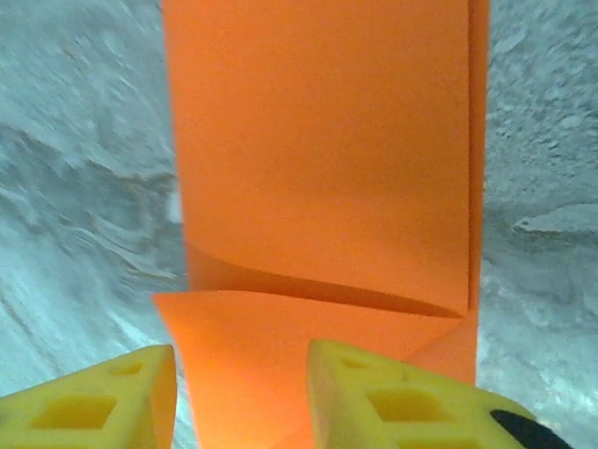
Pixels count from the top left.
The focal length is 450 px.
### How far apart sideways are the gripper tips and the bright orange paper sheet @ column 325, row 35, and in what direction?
Right by 2.3 centimetres

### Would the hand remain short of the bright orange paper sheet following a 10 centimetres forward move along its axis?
No

